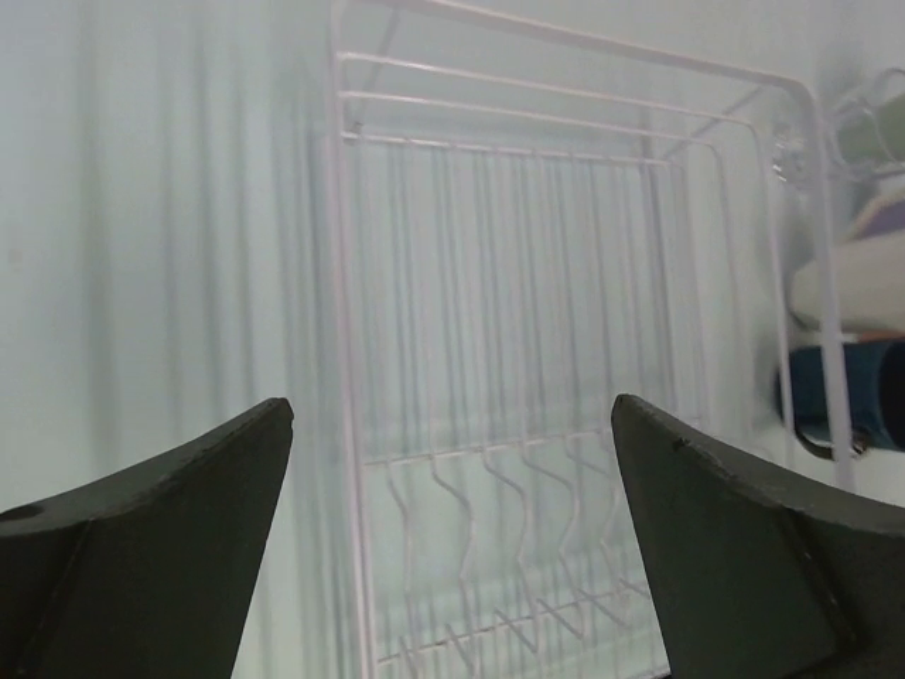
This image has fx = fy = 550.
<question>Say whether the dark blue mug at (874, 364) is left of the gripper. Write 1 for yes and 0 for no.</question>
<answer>0</answer>
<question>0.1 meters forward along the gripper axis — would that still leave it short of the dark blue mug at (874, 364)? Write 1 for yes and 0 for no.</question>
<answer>1</answer>
